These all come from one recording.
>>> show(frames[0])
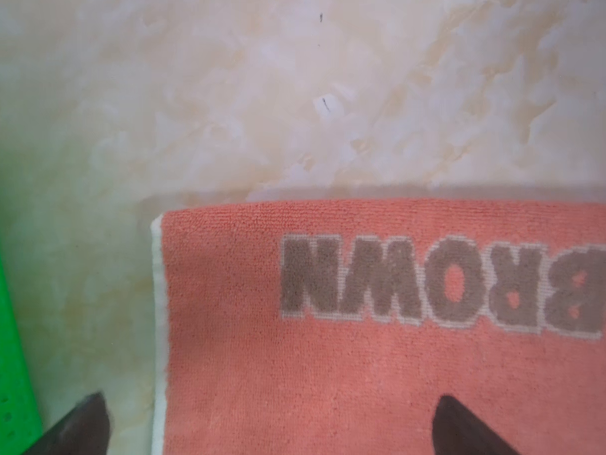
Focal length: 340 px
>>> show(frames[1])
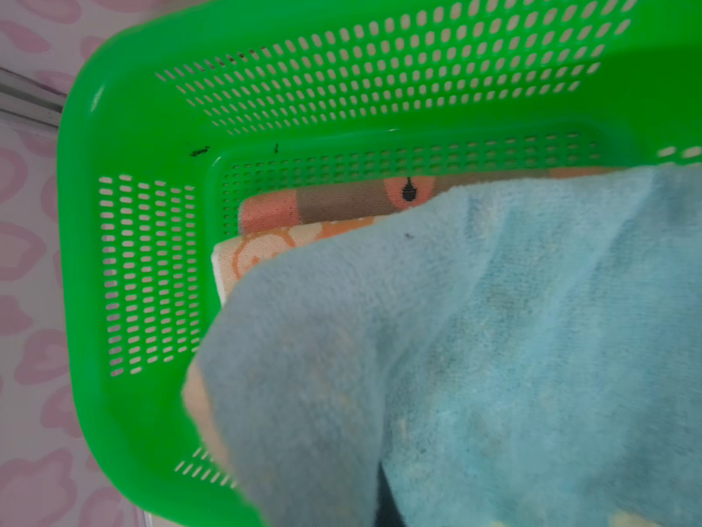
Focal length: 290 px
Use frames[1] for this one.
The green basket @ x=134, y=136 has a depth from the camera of 20 centimetres.
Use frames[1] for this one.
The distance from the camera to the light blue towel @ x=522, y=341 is 12 centimetres.
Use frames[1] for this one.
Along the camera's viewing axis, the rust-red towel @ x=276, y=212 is 21 centimetres out.
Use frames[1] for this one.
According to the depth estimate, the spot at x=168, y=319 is 23 centimetres from the camera.
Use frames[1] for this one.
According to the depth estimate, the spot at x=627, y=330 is 12 centimetres from the camera.
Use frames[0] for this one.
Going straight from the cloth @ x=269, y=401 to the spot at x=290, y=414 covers 1 centimetre.
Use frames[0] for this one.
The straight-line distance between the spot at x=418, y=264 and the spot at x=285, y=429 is 10 centimetres.
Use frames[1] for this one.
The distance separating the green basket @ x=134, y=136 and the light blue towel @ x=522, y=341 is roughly 25 centimetres.
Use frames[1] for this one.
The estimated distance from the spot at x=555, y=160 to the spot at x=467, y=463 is 18 centimetres.
